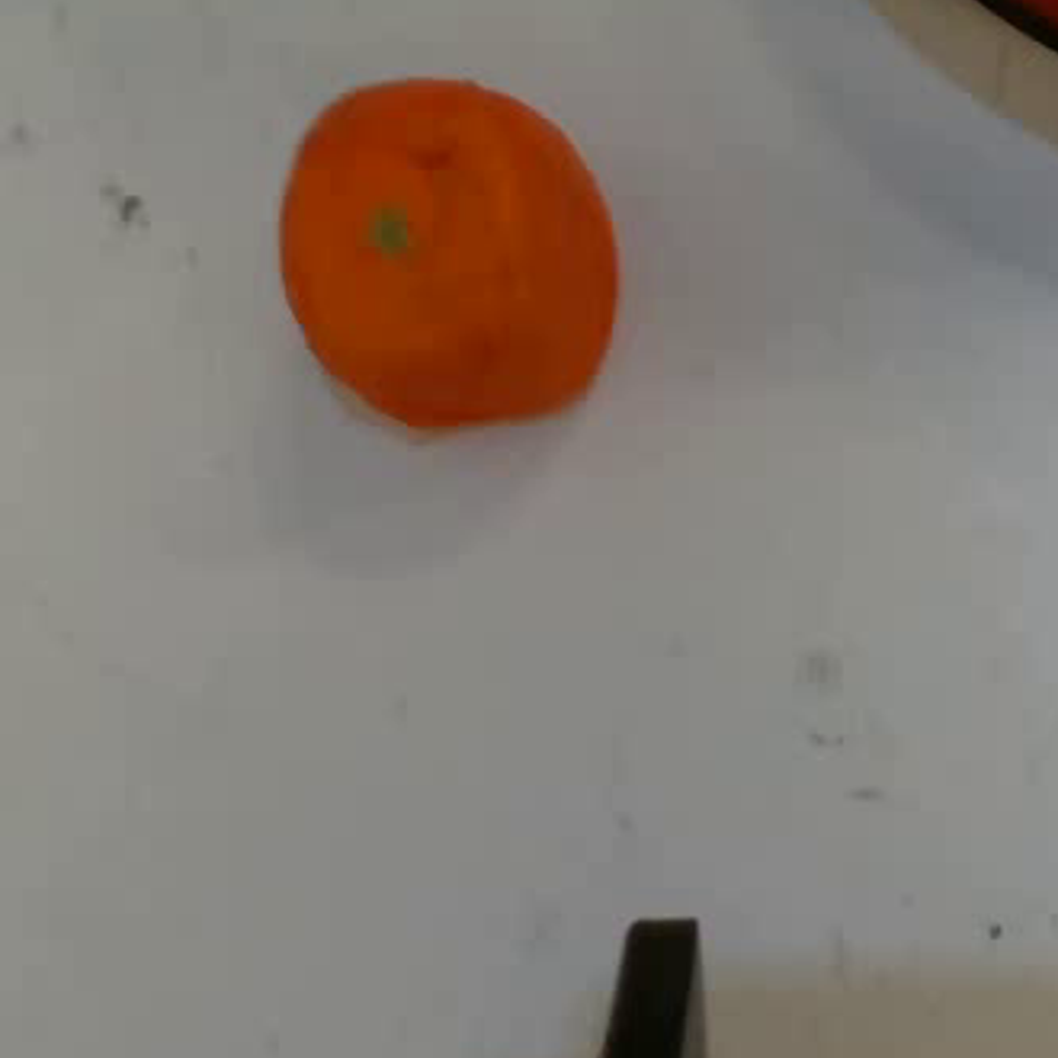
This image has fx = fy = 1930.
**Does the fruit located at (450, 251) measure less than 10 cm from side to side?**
Yes.

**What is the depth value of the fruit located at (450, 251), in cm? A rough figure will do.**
~34 cm.

